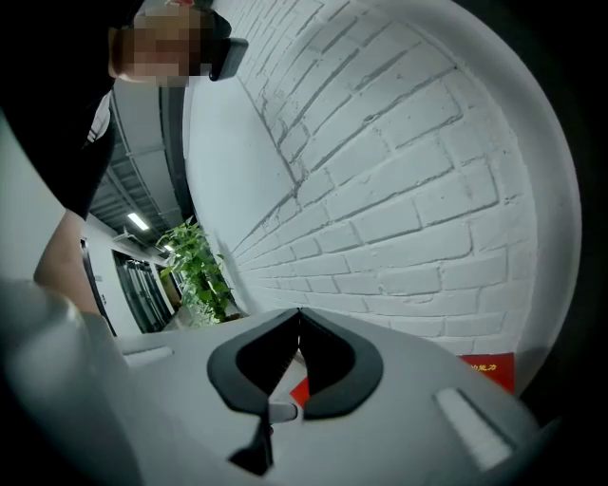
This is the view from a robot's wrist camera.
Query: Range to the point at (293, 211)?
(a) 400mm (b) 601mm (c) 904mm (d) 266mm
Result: (a) 400mm
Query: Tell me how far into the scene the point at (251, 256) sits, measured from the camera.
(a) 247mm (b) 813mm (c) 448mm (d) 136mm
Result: (b) 813mm
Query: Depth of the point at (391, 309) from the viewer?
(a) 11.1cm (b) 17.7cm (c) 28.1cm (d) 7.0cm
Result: (c) 28.1cm
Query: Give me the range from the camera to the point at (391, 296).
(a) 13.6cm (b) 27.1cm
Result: (b) 27.1cm
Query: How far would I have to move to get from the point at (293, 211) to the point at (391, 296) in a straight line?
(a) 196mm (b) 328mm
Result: (b) 328mm
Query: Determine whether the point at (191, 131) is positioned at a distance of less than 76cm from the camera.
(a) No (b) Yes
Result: (a) No
